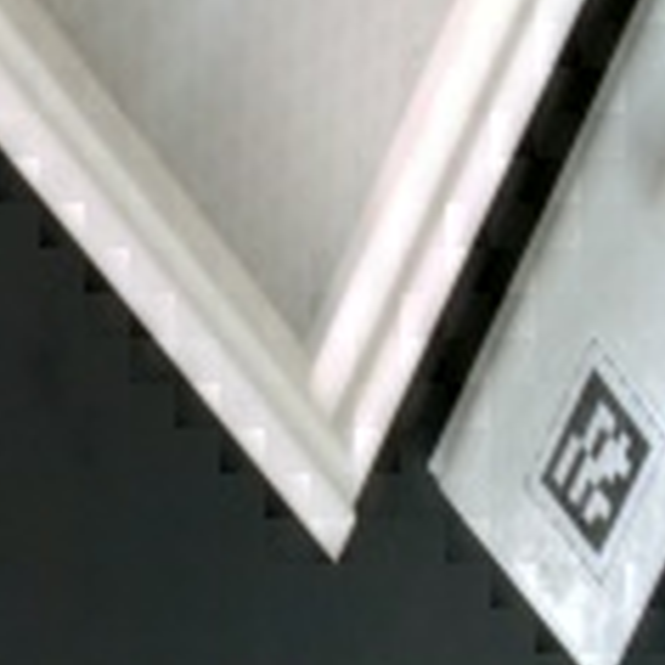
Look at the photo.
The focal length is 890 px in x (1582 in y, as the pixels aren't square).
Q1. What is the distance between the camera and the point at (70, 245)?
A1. The point at (70, 245) sits about 21.0 centimetres away.

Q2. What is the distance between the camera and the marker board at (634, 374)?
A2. The marker board at (634, 374) sits about 22.8 centimetres away.

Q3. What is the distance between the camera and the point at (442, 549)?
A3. The point at (442, 549) sits about 23.8 centimetres away.

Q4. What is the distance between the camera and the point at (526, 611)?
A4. The point at (526, 611) sits about 24.5 centimetres away.

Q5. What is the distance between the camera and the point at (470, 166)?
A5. The point at (470, 166) sits about 16.8 centimetres away.

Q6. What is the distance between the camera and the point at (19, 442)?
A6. The point at (19, 442) sits about 21.3 centimetres away.

